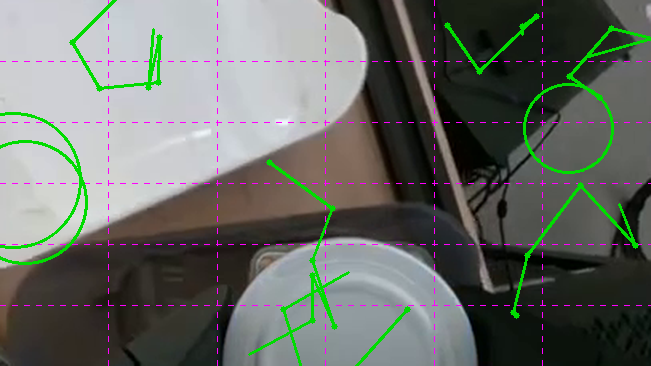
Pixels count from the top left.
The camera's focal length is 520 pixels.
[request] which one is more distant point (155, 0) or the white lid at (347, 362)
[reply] point (155, 0)
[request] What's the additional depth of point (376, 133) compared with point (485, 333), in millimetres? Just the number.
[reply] 147
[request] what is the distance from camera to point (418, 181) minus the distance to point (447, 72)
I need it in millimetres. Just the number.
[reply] -412
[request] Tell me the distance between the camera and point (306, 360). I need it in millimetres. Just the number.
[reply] 86
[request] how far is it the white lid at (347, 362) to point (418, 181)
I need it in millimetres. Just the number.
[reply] 149
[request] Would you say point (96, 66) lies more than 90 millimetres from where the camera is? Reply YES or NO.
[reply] YES
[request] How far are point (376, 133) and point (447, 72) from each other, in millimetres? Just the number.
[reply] 435
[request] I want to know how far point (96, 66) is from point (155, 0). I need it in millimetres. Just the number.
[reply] 38
